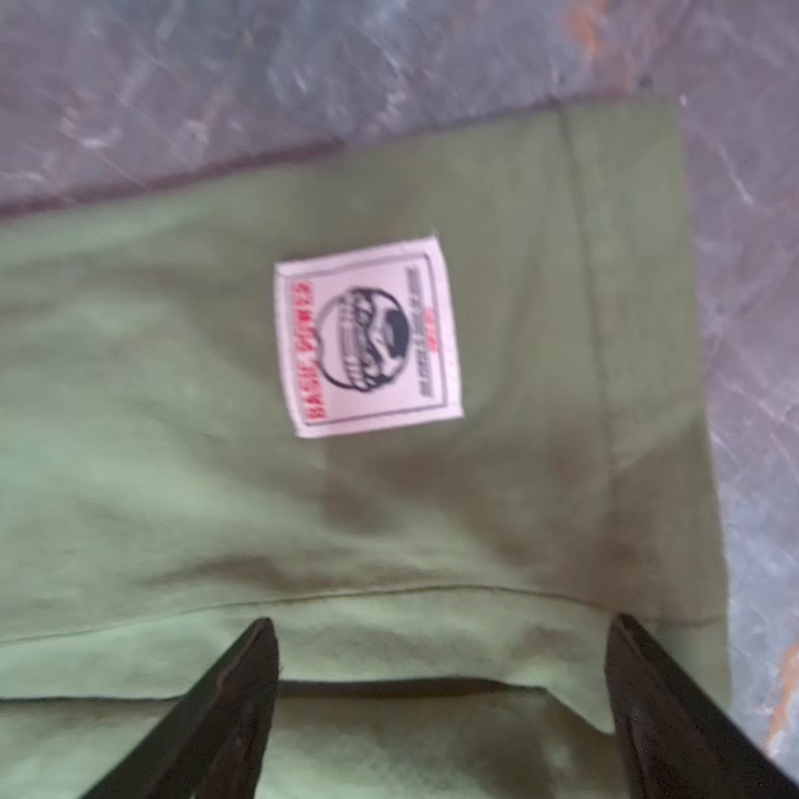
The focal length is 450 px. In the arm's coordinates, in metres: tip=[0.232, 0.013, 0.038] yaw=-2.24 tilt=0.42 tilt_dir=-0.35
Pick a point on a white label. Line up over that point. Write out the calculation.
White label: pixel (367, 345)
Where the gripper would land: (445, 585)
Offset right in the image: about -0.021 m
Offset up in the image: about 0.060 m
Image right, in the arm's axes = (cos(yaw), sin(yaw)) = (cos(-2.24), sin(-2.24)) = (-0.620, -0.784)
Image up, in the arm's axes = (-sin(yaw), cos(yaw)) = (0.784, -0.620)
Move = offset right * image right + offset up * image up = -0.021 * (-0.620, -0.784) + 0.060 * (0.784, -0.620) = (0.060, -0.021) m
New position = tip + move = (0.232, 0.013) + (0.060, -0.021) = (0.292, -0.008) m
Distance to move = sqrt(0.060^2 + (-0.021)^2) = 0.064 m
Lined up to begin with (within 0.02 m)? 0.064 >= 0.02, so no
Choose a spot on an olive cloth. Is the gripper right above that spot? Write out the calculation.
Olive cloth: pixel (69, 495)
Where the gripper would land: (445, 585)
Offset right in the image: about -0.099 m
Offset up in the image: about 0.024 m
Image right, in the arm's axes = (cos(yaw), sin(yaw)) = (cos(-2.24), sin(-2.24)) = (-0.620, -0.784)
Image up, in the arm's axes = (-sin(yaw), cos(yaw)) = (0.784, -0.620)
Move = offset right * image right + offset up * image up = -0.099 * (-0.620, -0.784) + 0.024 * (0.784, -0.620) = (0.080, 0.063) m
New position = tip + move = (0.232, 0.013) + (0.080, 0.063) = (0.312, 0.076) m
Distance to move = sqrt(0.080^2 + 0.063^2) = 0.102 m
Lined up (within 0.02 m)? 0.102 >= 0.02, so no
